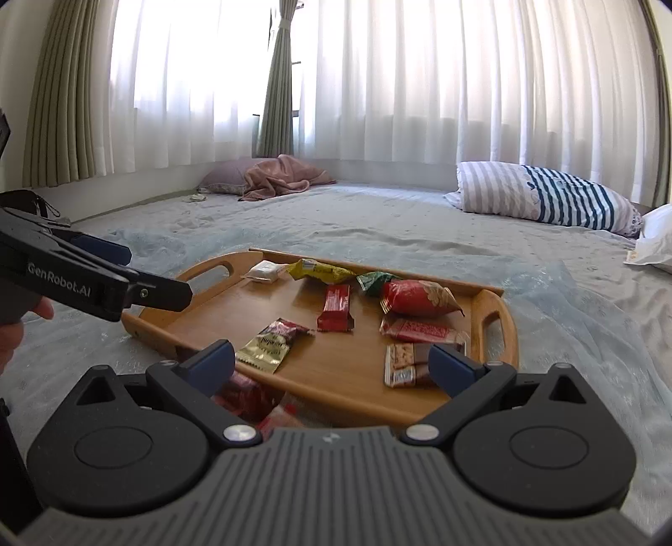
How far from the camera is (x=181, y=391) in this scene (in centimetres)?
7.0

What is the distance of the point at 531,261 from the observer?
54.9 centimetres

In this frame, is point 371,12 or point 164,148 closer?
point 164,148

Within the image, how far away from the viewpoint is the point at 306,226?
0.729 meters

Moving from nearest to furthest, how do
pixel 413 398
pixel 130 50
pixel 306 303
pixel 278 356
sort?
pixel 413 398, pixel 278 356, pixel 306 303, pixel 130 50

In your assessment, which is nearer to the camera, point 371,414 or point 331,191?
point 371,414

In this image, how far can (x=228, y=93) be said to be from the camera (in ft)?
4.406

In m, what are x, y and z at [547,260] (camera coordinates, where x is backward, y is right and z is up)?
(-0.567, 0.465, 0.017)

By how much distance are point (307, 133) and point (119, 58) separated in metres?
1.177

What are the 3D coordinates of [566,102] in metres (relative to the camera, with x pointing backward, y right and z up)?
(-1.100, 1.194, 0.850)

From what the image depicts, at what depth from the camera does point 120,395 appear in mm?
61

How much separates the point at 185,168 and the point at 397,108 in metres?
1.124

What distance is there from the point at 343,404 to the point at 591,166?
175.1 cm

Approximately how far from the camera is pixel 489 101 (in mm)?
1287

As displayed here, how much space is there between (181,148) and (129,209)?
1.198ft

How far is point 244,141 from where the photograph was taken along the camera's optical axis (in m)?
1.532

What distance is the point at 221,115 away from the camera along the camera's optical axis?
4.406 feet

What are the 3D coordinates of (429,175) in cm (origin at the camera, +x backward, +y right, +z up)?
(-156.8, 51.0, 49.6)

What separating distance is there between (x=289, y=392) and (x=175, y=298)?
0.315 feet

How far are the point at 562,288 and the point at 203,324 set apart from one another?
1.458 feet

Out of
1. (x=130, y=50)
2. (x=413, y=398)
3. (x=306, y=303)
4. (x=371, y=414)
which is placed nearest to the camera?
(x=371, y=414)

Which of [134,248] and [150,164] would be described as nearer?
[134,248]

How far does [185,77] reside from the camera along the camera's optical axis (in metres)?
1.073
